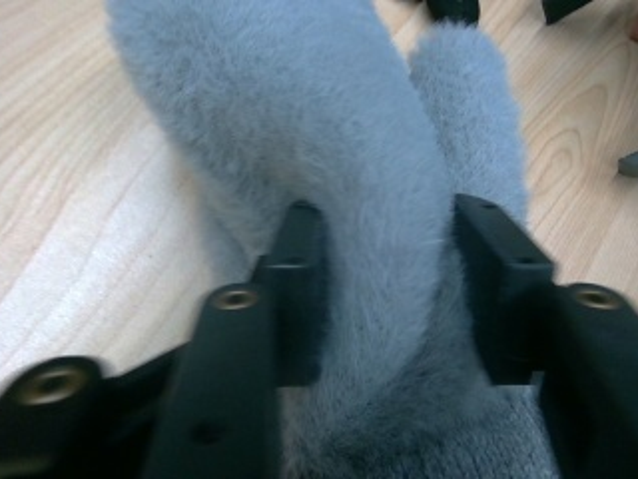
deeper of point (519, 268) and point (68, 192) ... point (68, 192)
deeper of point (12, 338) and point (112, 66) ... point (112, 66)
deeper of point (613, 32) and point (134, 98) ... point (613, 32)
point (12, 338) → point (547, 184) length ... 8 inches
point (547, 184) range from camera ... 7 inches
